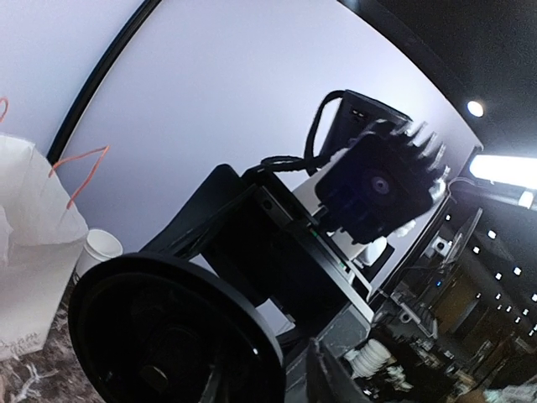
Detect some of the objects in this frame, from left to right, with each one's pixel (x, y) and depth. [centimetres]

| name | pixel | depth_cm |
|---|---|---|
| white paper bag | [43, 234] | 33.1 |
| white paper cup | [100, 246] | 54.0 |
| white cup stack | [364, 363] | 73.0 |
| ceiling light | [474, 107] | 212.6 |

